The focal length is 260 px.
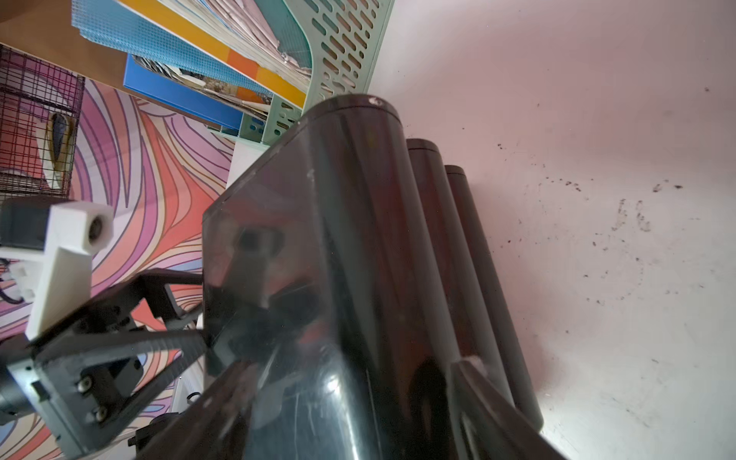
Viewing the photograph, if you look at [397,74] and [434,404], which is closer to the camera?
[434,404]

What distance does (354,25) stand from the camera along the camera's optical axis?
1.124 ft

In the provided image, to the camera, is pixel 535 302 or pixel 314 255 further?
pixel 535 302

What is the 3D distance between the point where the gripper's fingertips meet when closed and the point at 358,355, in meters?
0.008

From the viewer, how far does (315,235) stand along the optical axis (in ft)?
0.38

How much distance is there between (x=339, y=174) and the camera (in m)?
0.11

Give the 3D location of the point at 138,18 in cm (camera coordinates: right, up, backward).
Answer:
(-23.6, 21.4, -27.9)

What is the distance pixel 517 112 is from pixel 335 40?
23.3 centimetres

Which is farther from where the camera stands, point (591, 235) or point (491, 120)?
point (491, 120)

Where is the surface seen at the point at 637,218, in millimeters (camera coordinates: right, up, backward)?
(200, 7, -182)

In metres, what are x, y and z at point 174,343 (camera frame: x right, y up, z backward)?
(-0.128, -0.075, -0.182)

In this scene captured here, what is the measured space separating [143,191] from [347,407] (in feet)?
2.26

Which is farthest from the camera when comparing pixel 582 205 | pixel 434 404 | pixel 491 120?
pixel 491 120

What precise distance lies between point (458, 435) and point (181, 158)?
722 millimetres

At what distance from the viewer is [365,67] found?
1.203 ft

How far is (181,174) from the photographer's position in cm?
61.6

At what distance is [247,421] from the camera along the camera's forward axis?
0.303 ft

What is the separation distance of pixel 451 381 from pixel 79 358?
213 millimetres

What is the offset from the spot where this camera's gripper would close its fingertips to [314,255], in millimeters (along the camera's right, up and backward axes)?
(-19, 40, -19)

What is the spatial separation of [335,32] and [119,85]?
308mm

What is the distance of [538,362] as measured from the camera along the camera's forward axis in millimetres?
210

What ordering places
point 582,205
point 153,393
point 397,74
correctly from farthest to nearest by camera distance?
point 397,74 > point 582,205 > point 153,393

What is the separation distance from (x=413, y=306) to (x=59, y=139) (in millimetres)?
560

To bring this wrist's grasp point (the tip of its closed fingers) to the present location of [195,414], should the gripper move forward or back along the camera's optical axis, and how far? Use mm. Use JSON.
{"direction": "back", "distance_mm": 27}

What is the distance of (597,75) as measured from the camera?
0.21 m

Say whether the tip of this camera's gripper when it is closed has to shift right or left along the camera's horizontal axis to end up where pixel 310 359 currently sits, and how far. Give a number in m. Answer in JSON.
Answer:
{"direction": "left", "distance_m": 0.020}

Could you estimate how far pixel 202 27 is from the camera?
23.8 centimetres
